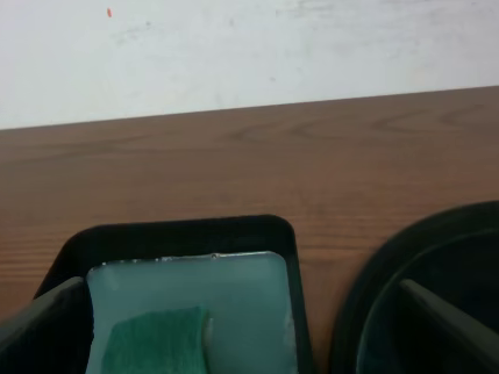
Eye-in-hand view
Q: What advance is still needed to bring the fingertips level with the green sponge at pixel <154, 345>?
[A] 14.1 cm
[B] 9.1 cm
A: B
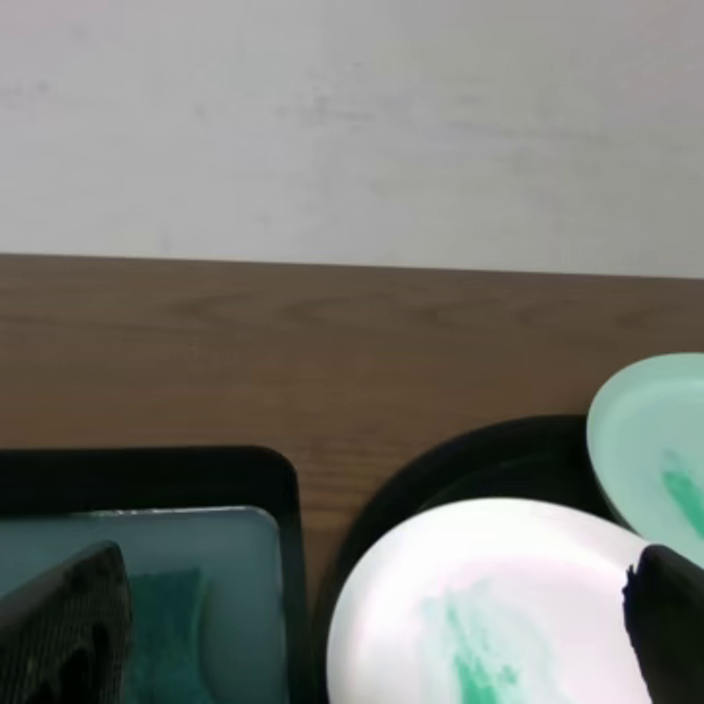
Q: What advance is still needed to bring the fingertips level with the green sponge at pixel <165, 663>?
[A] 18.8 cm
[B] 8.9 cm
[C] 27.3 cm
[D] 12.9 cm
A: B
